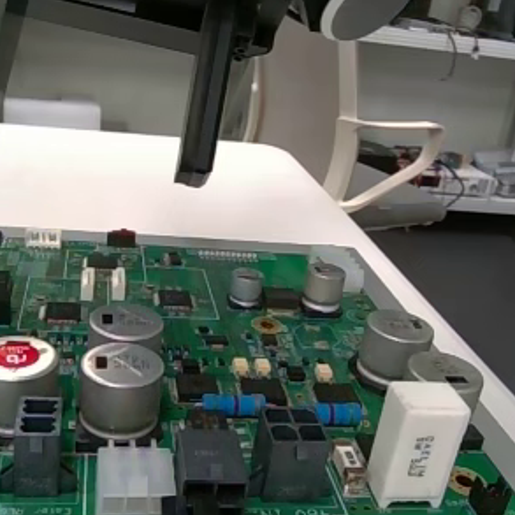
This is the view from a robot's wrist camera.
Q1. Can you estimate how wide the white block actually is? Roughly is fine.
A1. About 16mm, judging by the image.

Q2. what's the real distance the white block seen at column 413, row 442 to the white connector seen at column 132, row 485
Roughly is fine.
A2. Around 55mm.

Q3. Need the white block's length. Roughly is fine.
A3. I make the white block about 26mm.

